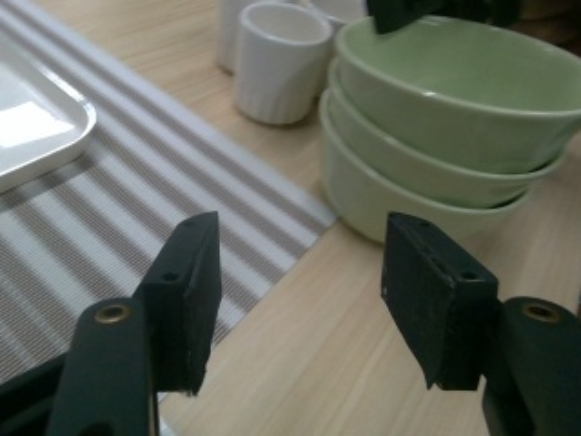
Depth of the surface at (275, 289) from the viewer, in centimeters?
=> approximately 21.2 cm
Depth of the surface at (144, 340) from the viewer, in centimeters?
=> approximately 6.0 cm
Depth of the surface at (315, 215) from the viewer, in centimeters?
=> approximately 25.2 cm
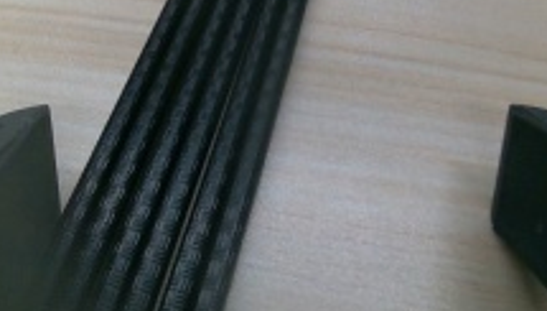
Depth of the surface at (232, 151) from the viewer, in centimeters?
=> approximately 10.4 cm
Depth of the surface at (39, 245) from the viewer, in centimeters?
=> approximately 9.6 cm
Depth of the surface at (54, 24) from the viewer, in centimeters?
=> approximately 11.7 cm
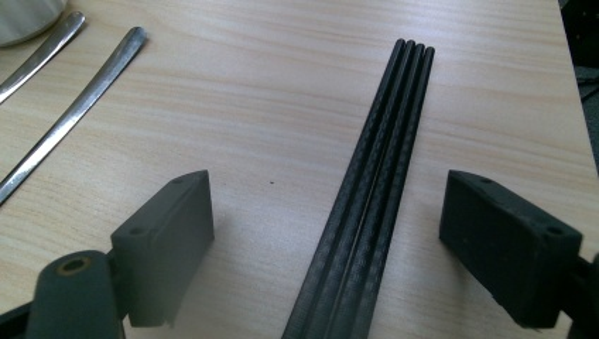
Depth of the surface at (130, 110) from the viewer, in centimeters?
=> approximately 13.0 cm
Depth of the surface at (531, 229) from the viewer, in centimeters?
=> approximately 6.0 cm
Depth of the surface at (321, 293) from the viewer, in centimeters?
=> approximately 9.2 cm
